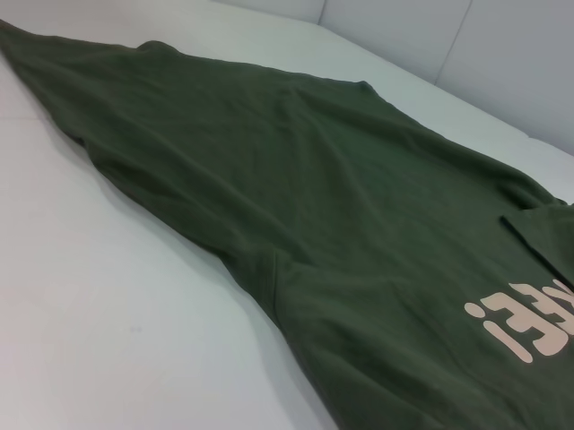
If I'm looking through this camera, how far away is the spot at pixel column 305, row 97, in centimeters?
roughly 66.4 centimeters
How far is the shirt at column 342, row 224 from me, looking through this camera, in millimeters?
roughly 401 millimeters
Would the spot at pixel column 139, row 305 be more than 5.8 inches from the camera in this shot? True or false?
true
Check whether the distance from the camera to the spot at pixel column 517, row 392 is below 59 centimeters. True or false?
true
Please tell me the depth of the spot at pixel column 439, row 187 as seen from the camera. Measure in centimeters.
roughly 54.1 centimeters
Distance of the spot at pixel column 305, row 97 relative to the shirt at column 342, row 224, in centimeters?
roughly 30.5 centimeters
